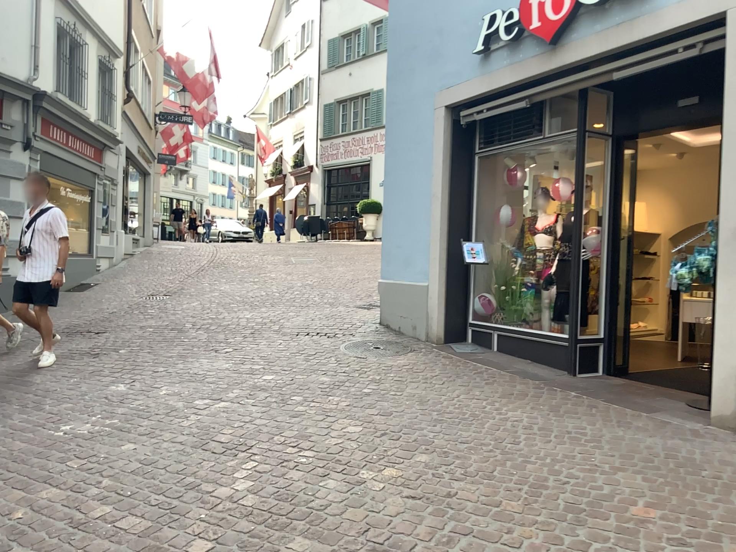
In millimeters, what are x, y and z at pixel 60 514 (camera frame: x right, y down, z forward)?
(-1408, 1113, 2854)

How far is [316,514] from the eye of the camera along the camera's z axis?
276 centimetres

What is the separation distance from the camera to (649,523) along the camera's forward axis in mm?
2592

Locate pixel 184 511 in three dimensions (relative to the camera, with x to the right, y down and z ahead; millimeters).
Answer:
(-830, 1098, 2850)

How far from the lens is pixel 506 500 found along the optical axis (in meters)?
2.85

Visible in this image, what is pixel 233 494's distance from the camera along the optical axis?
3.00m

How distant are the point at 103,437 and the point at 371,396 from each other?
1.88 m

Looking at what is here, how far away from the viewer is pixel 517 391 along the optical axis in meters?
4.86

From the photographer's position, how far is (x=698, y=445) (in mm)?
3545

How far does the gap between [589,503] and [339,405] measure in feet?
6.68

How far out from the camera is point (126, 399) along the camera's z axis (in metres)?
4.74

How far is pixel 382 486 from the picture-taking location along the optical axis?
3037 millimetres

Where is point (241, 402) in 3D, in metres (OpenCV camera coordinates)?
(-0.90, 0.94, 4.55)

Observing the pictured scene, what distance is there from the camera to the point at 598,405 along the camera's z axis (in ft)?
14.6
